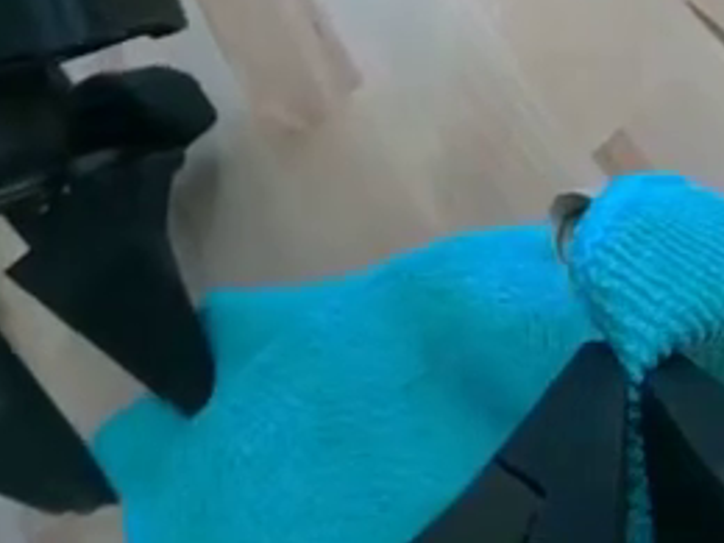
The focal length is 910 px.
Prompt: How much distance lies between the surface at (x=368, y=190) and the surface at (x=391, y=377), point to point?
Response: About 6.4 cm.

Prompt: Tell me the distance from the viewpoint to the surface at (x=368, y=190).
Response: About 28.1 cm.

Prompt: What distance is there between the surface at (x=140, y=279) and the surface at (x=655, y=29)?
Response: About 16.2 cm.

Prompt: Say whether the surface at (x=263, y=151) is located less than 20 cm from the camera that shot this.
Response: no

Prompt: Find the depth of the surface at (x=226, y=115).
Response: Estimated at 33.7 cm.

